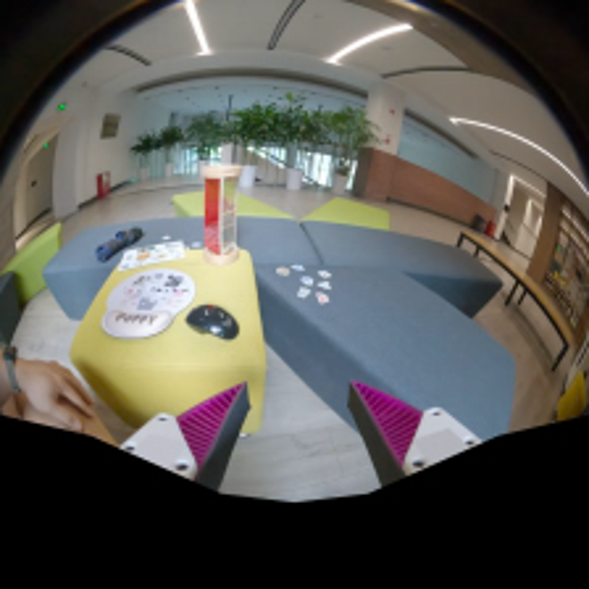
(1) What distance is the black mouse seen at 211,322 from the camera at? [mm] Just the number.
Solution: 371
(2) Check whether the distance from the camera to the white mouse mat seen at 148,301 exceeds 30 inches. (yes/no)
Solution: No.
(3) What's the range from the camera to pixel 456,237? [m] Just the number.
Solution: 3.525
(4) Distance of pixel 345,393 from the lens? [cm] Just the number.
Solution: 52.3
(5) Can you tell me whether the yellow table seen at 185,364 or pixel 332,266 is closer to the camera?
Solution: yellow table seen at 185,364
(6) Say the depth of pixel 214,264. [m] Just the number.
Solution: 0.578
